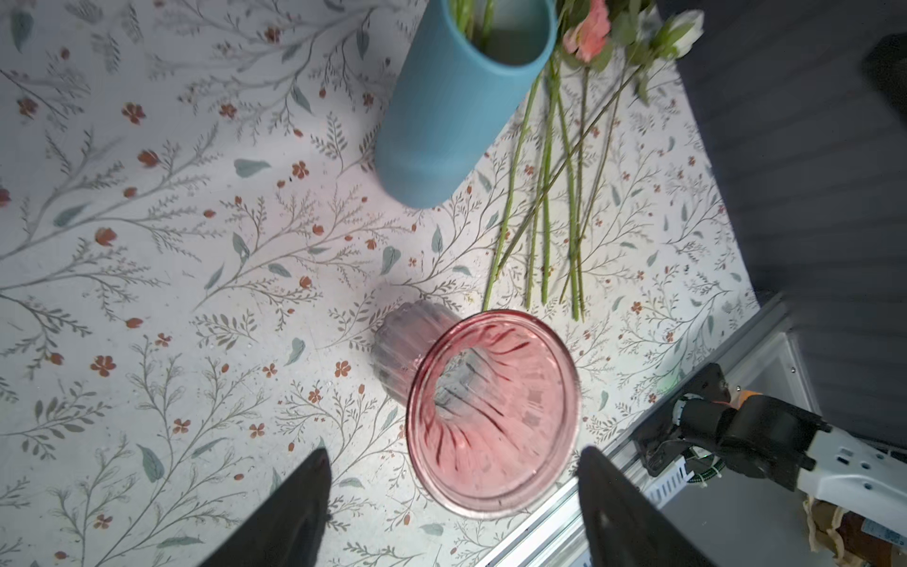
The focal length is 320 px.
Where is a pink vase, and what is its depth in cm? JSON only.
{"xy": [499, 469], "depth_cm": 17.9}
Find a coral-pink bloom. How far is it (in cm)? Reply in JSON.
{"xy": [584, 38], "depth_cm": 40.5}
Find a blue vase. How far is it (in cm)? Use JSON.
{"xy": [461, 89], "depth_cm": 18.3}
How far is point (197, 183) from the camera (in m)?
0.304
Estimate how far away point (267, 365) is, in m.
0.317
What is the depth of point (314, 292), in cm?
33.4
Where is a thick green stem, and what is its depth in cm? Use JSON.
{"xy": [524, 128], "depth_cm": 40.6}
